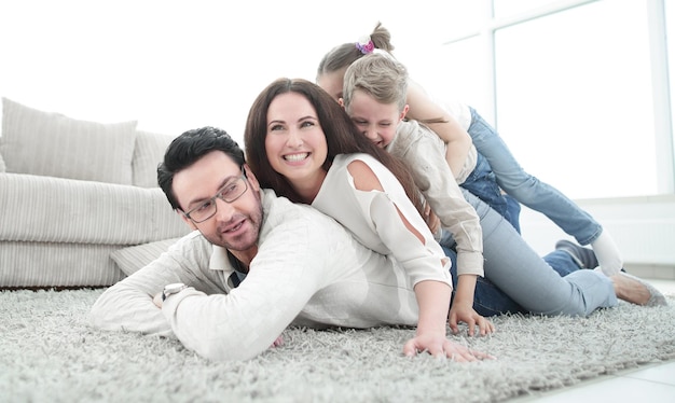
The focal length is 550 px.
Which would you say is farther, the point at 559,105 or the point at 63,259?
the point at 559,105

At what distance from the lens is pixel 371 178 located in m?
1.33

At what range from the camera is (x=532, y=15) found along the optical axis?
4.98 meters

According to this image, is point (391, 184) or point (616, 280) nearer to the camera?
point (391, 184)

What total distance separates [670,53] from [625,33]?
1.29 ft

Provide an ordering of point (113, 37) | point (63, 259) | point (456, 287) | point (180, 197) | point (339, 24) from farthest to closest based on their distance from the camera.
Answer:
point (339, 24), point (113, 37), point (63, 259), point (456, 287), point (180, 197)

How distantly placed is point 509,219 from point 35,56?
11.7 feet

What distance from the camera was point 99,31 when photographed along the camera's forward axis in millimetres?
4199

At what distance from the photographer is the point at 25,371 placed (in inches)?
37.5

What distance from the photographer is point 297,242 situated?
1167 millimetres

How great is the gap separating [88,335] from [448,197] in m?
1.00

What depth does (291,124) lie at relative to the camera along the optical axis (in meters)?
1.39

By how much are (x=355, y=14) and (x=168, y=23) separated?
71.6 inches

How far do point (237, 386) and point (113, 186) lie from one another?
219 centimetres

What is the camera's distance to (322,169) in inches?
58.8

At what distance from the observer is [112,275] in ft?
8.95

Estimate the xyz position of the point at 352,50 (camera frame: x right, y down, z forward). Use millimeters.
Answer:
(51, -530, 1912)

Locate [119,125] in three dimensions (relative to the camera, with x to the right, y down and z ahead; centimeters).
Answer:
(-138, -48, 346)

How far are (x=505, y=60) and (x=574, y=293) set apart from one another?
160 inches

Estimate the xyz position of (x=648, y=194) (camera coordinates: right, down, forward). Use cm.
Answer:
(237, -5, 417)

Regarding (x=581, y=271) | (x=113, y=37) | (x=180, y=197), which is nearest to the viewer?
(x=180, y=197)

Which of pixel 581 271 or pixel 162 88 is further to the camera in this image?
pixel 162 88

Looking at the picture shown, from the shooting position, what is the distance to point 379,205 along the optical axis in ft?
4.25
